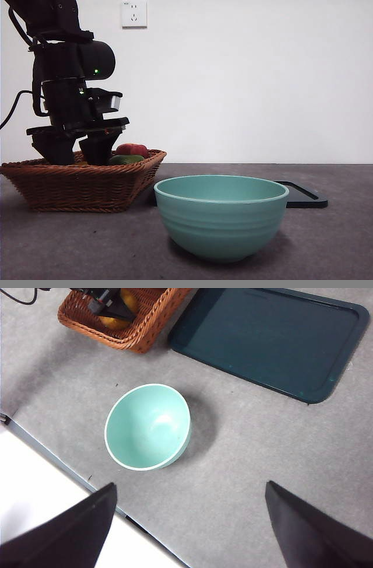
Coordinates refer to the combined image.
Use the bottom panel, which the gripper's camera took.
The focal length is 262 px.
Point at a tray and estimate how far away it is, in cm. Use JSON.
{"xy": [273, 338], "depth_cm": 39.1}
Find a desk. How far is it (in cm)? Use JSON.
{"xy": [244, 462], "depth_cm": 34.3}
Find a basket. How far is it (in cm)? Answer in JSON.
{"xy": [153, 329], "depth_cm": 41.9}
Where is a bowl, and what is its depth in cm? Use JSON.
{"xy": [148, 426], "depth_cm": 39.3}
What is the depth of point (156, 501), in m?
0.358
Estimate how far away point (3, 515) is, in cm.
41.5
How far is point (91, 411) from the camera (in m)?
0.442
